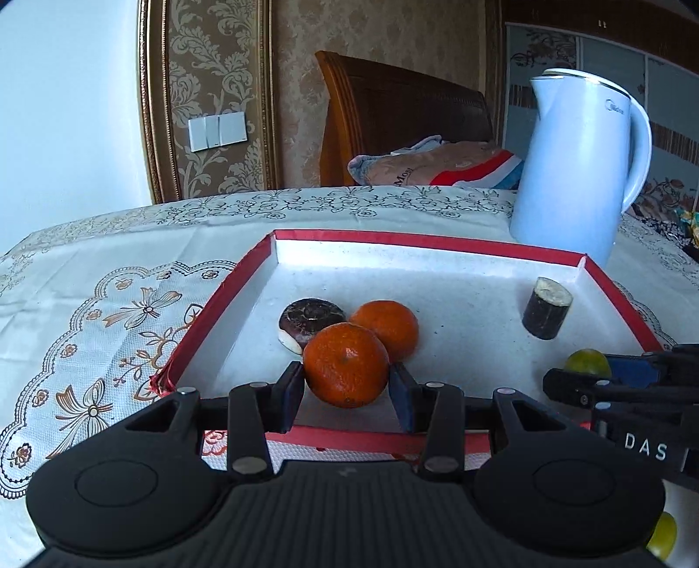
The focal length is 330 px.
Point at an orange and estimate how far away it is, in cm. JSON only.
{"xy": [345, 361], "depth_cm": 14.1}
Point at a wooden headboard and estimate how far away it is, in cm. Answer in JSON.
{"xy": [382, 109], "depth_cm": 116.0}
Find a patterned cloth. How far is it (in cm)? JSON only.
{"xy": [100, 296], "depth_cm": 26.3}
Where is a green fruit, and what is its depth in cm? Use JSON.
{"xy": [590, 361], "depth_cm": 14.1}
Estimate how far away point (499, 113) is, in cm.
270.7
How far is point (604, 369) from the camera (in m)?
0.13
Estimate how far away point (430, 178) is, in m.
0.96
